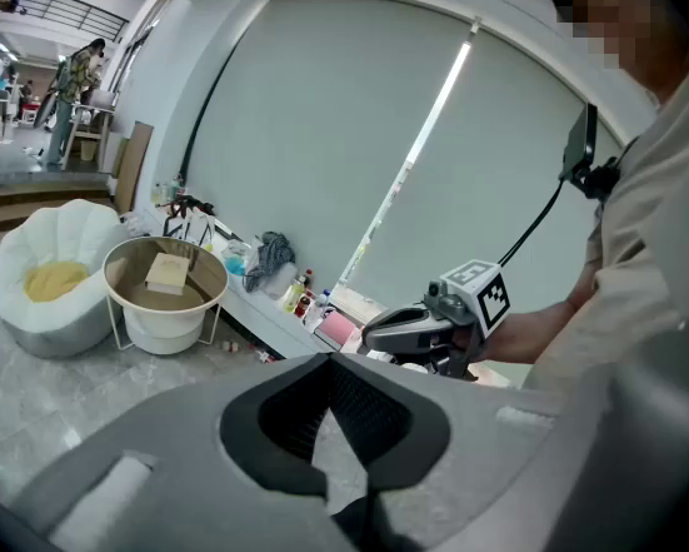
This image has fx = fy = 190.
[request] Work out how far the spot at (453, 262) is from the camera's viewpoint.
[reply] Around 92.3 cm.
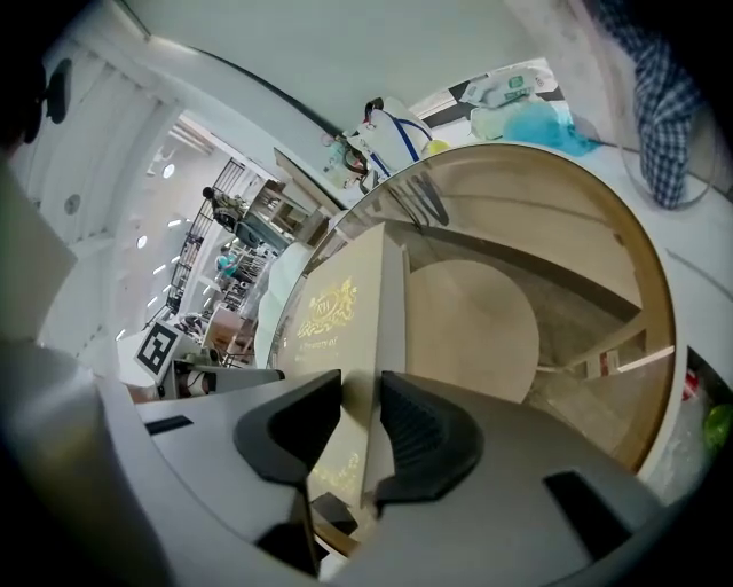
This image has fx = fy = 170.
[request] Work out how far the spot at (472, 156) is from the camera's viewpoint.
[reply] Around 21.7 cm.
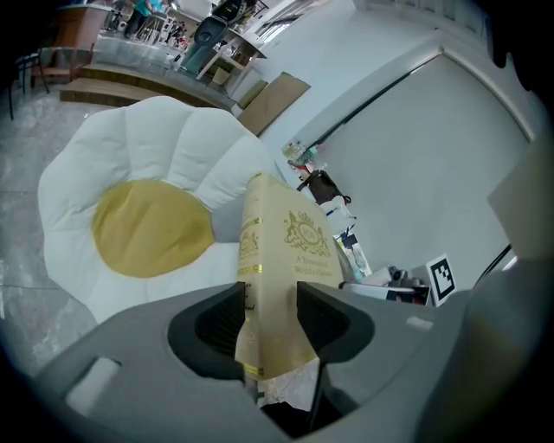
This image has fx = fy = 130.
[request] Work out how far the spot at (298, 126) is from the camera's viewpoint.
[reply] Around 97.3 cm.
